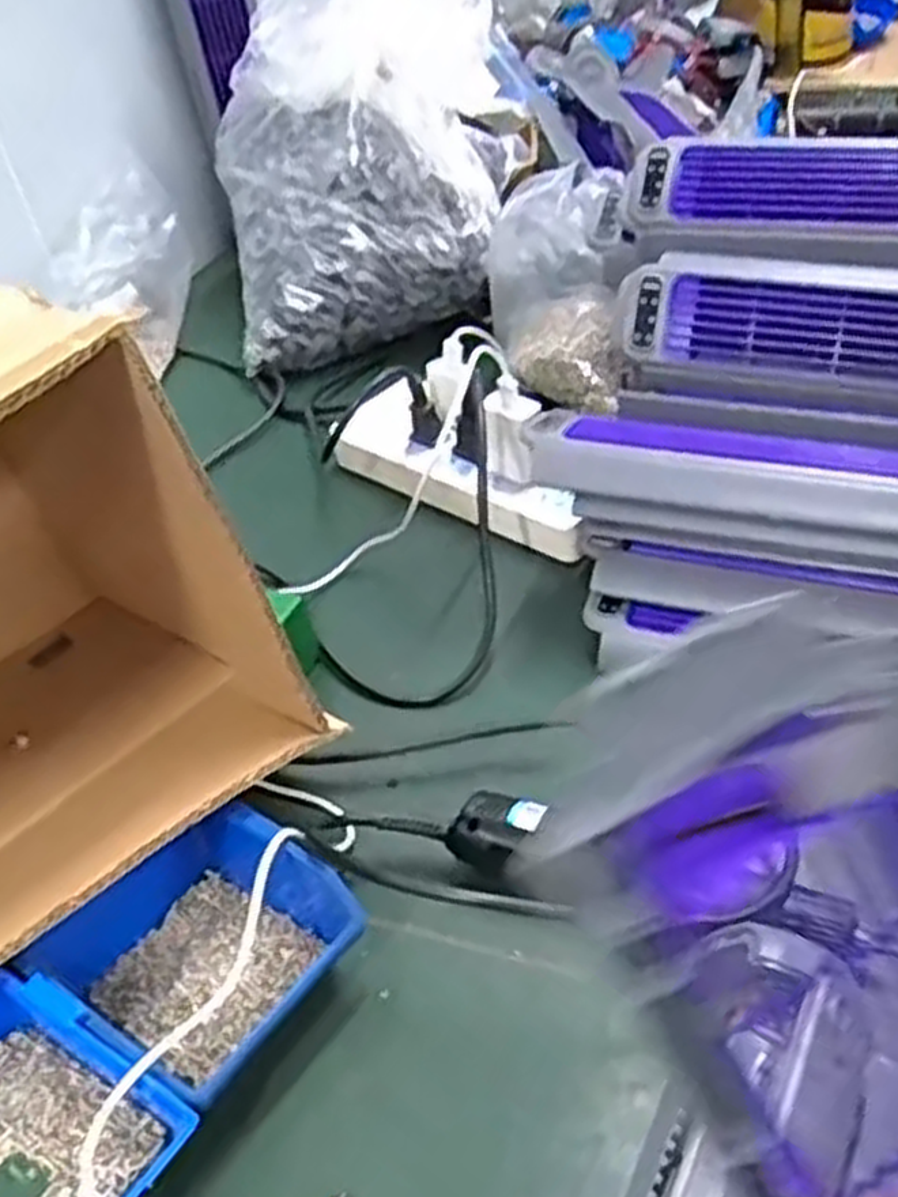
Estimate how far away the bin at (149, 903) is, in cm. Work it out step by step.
Edges: (277, 824), (93, 1035)
Actual size ≈ 13.0 cm
Size in pixels = √((277 - 93)² + (1035 - 824)²) = 280 px
Focal length ≈ 1070 px
Distance = focal length · actual size / size in pixels = 1070 · 13.0 / 280 = 49.7 cm
